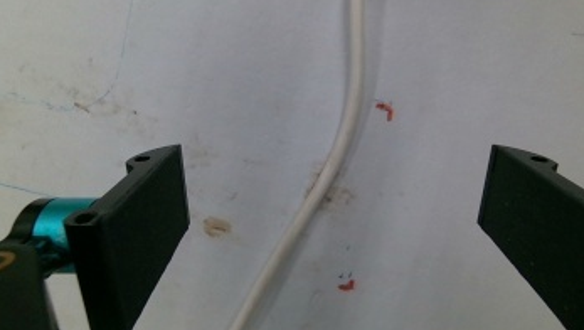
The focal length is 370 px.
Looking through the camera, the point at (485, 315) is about 0.190 m away.
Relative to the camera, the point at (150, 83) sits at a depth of 0.208 m.
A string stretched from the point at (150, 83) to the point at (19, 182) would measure 0.102 m.
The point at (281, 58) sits 0.197 m from the camera.
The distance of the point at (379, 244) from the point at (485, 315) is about 0.067 m.
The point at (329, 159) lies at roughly 0.195 m from the camera.
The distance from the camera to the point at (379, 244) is 0.196 m.
